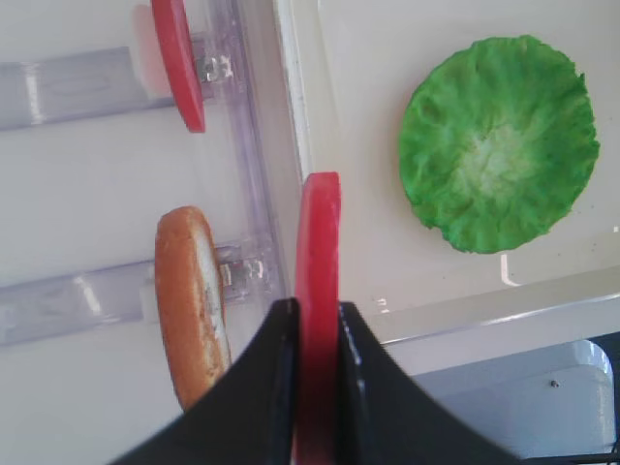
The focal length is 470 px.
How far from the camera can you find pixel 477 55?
0.858 feet

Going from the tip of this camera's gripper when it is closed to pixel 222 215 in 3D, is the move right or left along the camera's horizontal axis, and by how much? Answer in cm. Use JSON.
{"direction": "left", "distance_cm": 5.3}

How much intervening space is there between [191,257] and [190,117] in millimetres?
61

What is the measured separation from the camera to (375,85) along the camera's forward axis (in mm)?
280

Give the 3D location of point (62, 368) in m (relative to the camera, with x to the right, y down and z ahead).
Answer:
(-0.141, 0.089, 0.272)

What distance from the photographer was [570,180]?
0.284 m

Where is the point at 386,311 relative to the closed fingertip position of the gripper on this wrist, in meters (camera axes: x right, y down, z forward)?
(0.046, 0.035, 0.176)

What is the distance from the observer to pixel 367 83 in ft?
0.915

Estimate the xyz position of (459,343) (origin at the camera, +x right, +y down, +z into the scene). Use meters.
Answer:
(0.096, 0.085, 0.306)

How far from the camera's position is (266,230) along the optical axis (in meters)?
0.281

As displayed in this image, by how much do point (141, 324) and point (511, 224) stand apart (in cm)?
22.4

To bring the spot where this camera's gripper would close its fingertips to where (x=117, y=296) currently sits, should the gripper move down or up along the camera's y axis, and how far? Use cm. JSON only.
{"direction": "down", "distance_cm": 2.1}

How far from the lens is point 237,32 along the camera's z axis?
0.266 m

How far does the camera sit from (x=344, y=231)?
0.288m

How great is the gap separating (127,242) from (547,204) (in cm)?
24.6

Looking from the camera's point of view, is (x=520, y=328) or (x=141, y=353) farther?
(x=520, y=328)

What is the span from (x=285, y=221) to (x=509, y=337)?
0.164 metres

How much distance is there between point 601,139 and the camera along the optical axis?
303 mm

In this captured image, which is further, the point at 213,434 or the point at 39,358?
the point at 39,358

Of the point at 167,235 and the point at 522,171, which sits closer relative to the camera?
the point at 167,235

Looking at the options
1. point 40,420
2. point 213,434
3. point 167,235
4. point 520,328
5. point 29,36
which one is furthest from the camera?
point 520,328

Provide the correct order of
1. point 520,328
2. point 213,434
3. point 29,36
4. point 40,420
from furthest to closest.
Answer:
point 520,328 > point 40,420 > point 29,36 > point 213,434

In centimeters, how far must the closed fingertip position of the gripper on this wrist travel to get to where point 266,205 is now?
16.3

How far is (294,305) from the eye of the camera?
113 mm

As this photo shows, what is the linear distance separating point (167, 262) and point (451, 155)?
0.548 feet

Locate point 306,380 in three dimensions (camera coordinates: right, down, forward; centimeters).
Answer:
(-0.1, 3.3, 9.3)

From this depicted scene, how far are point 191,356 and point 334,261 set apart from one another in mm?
109
